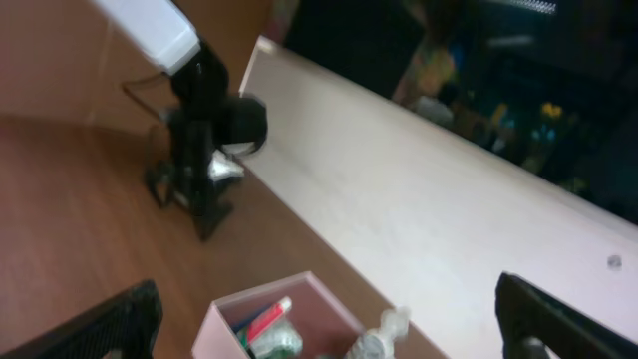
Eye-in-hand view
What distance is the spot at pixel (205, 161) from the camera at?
0.442m.

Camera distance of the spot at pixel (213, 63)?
0.372m.

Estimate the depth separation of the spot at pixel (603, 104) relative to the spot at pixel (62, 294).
0.648m.

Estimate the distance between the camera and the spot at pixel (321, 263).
0.768m.

